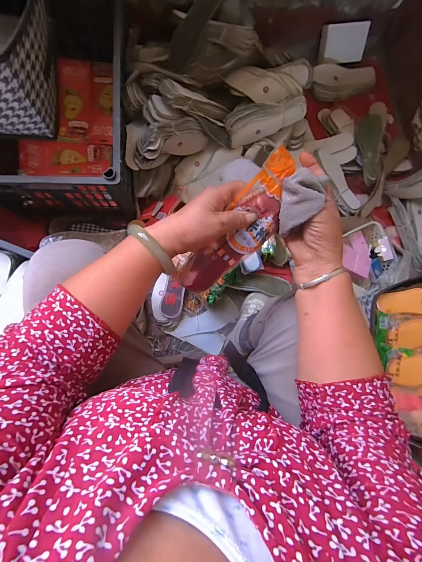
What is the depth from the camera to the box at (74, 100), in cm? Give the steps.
Opposite edges: (74, 59), (74, 140)
True size across the view ≈ 22.3 cm
Size in the image = 140 − 59 = 81 px
Focal length ≈ 260 px
Depth = focal length × true size ÷ size in the image = 260 × 22.3 ÷ 81 = 71.6 cm
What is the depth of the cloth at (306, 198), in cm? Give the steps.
Opposite edges: (298, 169), (289, 233)
True size across the view ≈ 7.9 cm
Size in the image = √((298 − 289)² + (233 − 169)²) = 65 px
Depth = focal length × true size ÷ size in the image = 260 × 7.9 ÷ 65 = 31.6 cm
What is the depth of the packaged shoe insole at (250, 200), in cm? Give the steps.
Opposite edges: (295, 164), (191, 291)
True size across the view ≈ 21.0 cm
Size in the image = √((295 − 191)² + (291 − 164)²) = 164 px
Depth = focal length × true size ÷ size in the image = 260 × 21.0 ÷ 164 = 33.3 cm
